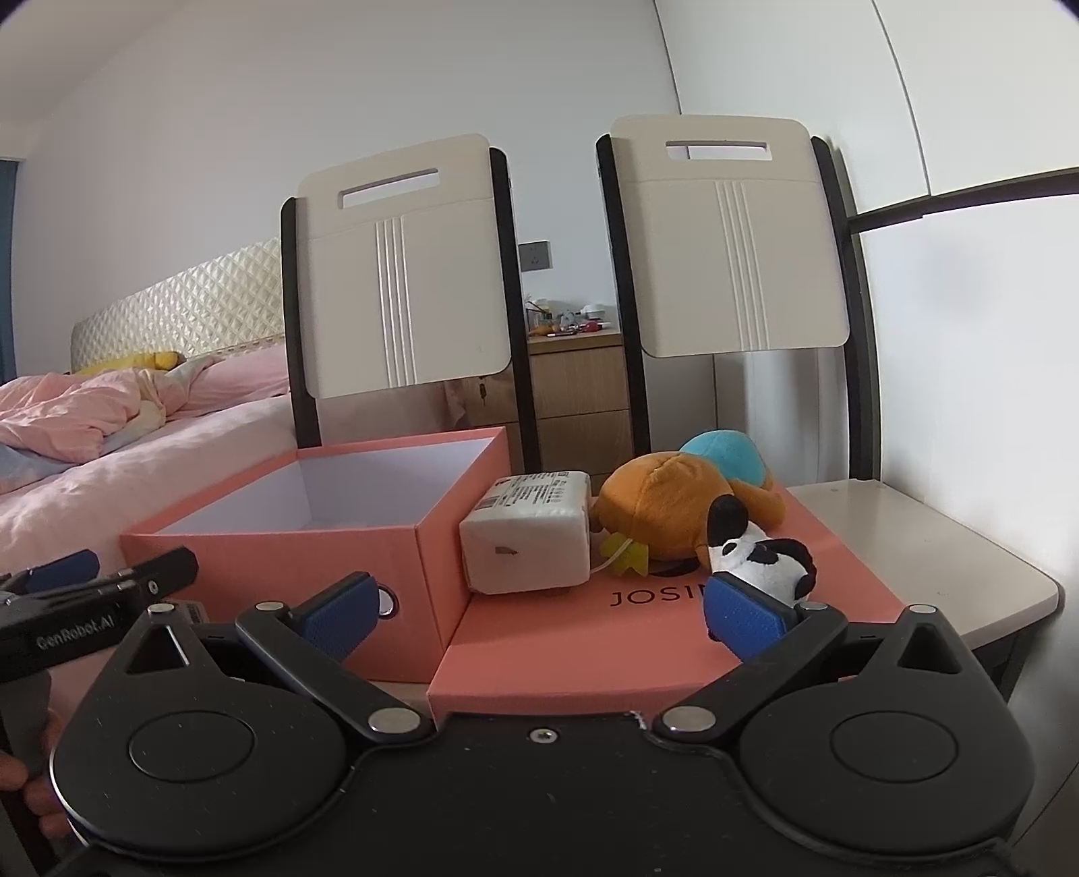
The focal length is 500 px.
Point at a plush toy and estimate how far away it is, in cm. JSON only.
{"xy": [653, 506], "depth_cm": 35.1}
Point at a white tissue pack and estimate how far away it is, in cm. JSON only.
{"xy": [526, 534], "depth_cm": 33.1}
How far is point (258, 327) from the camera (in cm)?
134.8
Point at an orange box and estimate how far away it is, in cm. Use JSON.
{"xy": [335, 500], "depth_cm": 63.0}
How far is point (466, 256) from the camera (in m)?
0.592
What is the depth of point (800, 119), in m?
0.606
